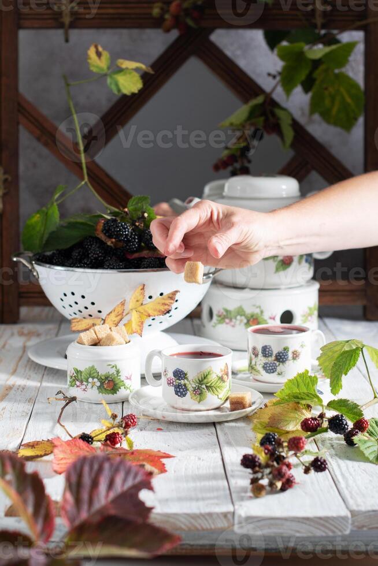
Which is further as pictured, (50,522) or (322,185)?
(322,185)

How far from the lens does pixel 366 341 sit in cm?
141

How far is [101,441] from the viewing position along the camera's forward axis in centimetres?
83

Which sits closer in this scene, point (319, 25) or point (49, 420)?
point (49, 420)

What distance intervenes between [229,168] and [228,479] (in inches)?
55.7

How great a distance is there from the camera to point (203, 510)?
67 cm

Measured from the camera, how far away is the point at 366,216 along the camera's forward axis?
3.59 ft

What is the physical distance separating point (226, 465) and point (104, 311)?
1.38ft

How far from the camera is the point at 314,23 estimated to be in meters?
1.57

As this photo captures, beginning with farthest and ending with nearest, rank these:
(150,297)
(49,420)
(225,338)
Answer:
(225,338), (150,297), (49,420)

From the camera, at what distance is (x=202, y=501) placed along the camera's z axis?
2.27ft

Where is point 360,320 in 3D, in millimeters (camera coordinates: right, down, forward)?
(384, 83, 1620)

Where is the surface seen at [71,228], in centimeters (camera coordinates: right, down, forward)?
(-20, -9, 121)

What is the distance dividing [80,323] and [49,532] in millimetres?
597

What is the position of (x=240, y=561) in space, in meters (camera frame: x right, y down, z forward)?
(0.05, 0.27, 0.69)

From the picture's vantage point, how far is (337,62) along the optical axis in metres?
1.53

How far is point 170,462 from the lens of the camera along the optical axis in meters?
0.79

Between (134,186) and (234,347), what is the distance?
1.01 meters

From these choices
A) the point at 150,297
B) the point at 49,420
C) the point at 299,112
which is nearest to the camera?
the point at 49,420

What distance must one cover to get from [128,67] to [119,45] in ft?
2.54

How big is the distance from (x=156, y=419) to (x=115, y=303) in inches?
10.2

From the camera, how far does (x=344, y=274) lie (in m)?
2.24
